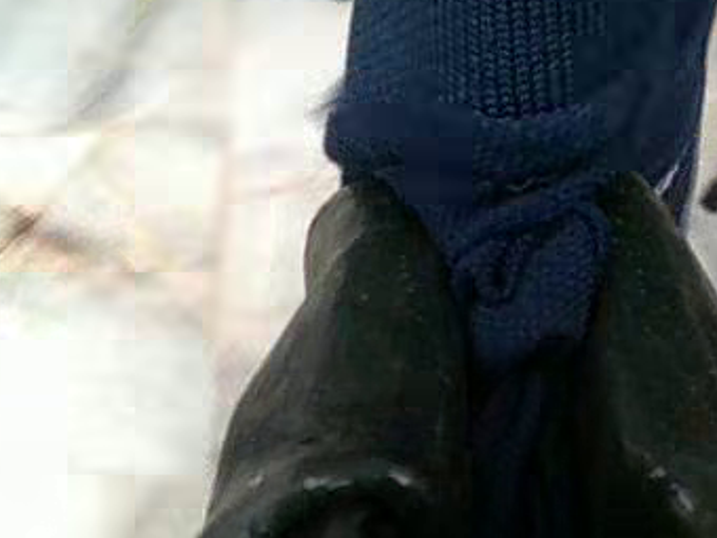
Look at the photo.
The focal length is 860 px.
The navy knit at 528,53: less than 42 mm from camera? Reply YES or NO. NO.
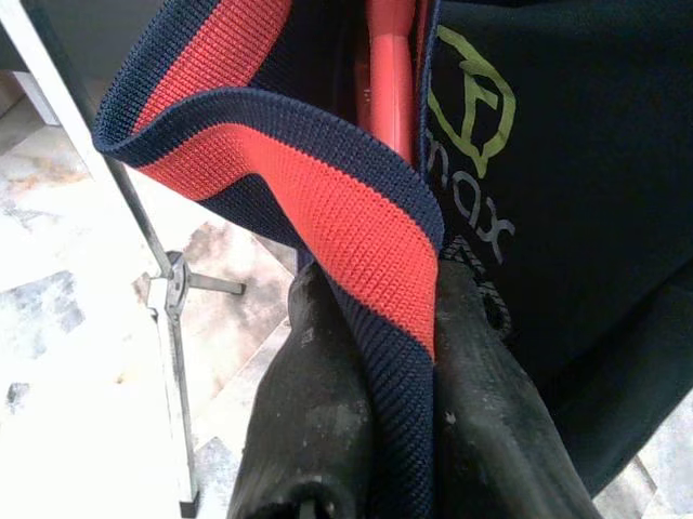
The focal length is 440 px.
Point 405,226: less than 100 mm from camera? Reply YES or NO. YES.
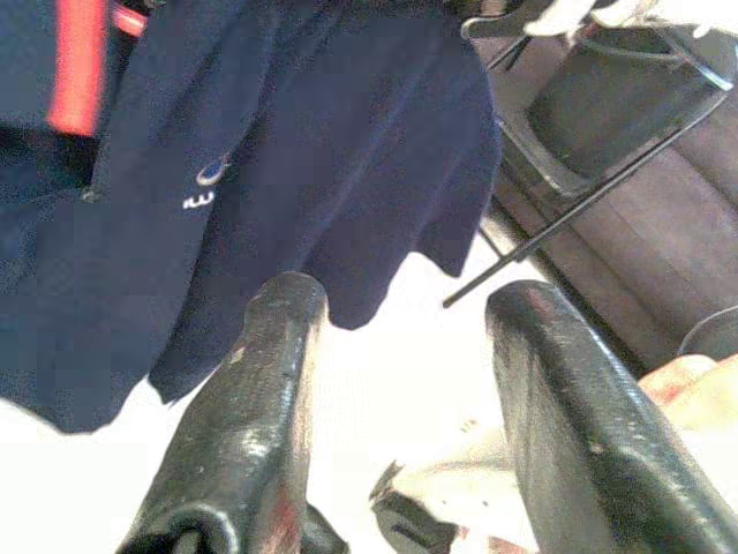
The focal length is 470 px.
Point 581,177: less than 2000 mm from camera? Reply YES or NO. YES.
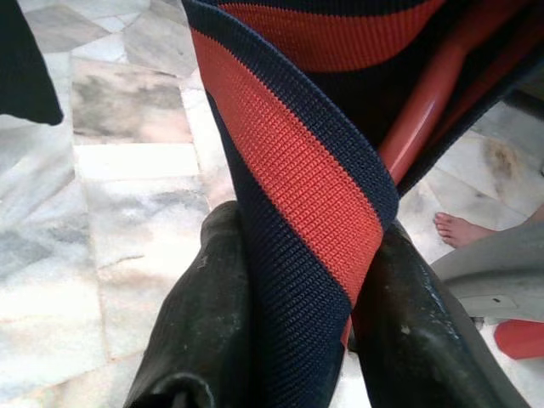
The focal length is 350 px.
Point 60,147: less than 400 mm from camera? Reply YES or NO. NO.
